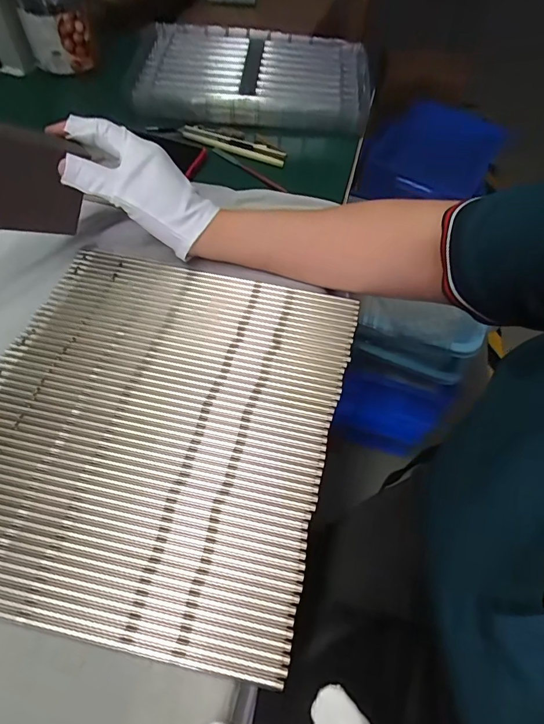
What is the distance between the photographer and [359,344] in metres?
0.78

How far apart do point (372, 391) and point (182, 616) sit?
0.70 metres

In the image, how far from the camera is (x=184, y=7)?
0.92 m

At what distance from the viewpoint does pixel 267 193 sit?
0.43 meters

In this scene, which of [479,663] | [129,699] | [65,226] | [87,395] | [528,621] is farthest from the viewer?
[65,226]

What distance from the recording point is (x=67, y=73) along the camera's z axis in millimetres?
518

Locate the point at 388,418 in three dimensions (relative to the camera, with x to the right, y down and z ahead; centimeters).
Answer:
(25.9, 12.6, 97.1)

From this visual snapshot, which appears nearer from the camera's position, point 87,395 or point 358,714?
point 358,714

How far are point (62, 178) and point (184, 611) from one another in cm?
30.7

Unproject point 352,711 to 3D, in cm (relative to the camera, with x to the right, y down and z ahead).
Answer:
(4.1, 18.1, 22.5)

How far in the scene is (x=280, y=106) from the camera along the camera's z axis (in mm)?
492

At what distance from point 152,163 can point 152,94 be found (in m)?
0.20

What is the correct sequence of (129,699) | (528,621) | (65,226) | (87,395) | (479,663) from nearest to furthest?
(528,621)
(479,663)
(129,699)
(87,395)
(65,226)

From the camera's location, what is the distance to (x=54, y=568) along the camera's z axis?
0.26m

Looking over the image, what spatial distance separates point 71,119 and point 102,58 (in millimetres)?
254

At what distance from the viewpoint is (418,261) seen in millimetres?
337

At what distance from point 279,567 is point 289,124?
0.46 meters

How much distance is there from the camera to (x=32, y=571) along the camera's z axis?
0.26m

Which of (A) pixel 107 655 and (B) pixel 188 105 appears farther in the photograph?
(B) pixel 188 105

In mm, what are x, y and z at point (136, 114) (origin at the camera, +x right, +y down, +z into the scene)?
(-151, -276, 484)

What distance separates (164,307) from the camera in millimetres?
365

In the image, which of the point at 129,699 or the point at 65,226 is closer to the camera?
the point at 129,699

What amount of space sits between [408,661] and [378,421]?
700 mm
